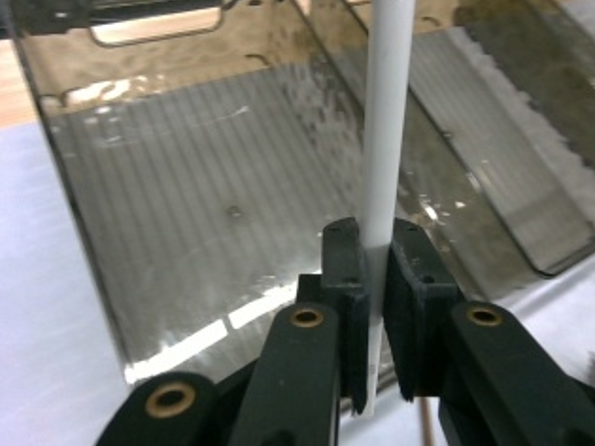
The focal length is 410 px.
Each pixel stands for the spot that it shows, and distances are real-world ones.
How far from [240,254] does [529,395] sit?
21.8cm

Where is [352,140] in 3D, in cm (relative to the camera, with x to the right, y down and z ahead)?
(3.4, -5.0, 24.9)

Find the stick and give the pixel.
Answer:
[384,138]

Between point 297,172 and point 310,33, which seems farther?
point 297,172

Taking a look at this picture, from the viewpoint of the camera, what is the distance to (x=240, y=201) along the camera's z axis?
27.4 centimetres

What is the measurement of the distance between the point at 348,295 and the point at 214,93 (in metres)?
0.268

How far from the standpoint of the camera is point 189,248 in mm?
255

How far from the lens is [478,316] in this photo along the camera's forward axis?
0.069m

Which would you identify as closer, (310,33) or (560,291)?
(310,33)

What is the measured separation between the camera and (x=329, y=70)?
246 millimetres

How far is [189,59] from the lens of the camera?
310 millimetres

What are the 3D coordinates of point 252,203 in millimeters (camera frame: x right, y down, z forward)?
(-29, -13, 275)

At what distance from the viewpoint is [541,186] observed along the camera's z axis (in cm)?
32.3

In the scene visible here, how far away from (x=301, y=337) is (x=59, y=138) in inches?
7.84

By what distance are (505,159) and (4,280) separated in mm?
354

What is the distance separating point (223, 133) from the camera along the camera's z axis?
0.295m

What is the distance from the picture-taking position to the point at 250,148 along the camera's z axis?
0.293 m
